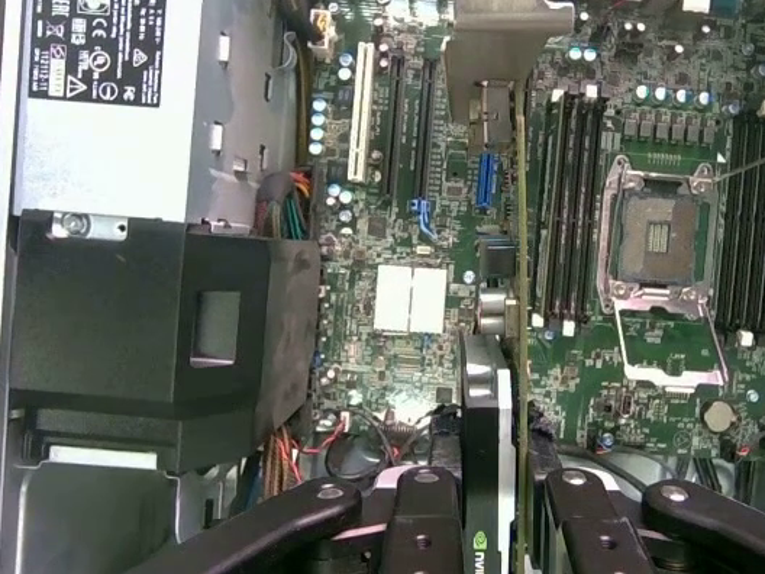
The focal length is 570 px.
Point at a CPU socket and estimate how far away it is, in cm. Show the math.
Location: (658, 222)
Edges: (654, 173), (665, 387)
Apparent size = sqrt((665 - 654)^2 + (387 - 173)^2) = 214 px
Physical size ≈ 13.7 cm
Distance = focal length * physical size / apparent size = 570 * 13.7 / 214 = 36.5 cm
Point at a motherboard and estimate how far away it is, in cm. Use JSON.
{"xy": [664, 115], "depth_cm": 37.1}
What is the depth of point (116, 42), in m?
0.218
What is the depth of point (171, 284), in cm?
22.0
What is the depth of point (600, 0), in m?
0.359
